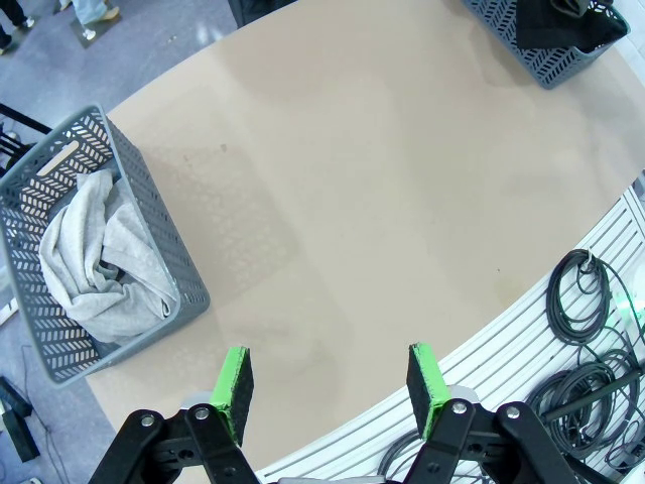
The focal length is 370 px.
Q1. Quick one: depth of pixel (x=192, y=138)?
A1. 50.0cm

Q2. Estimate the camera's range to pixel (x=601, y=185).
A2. 47.7cm

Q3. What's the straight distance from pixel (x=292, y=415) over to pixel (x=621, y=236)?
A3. 75.2cm

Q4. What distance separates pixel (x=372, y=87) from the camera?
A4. 50.4cm

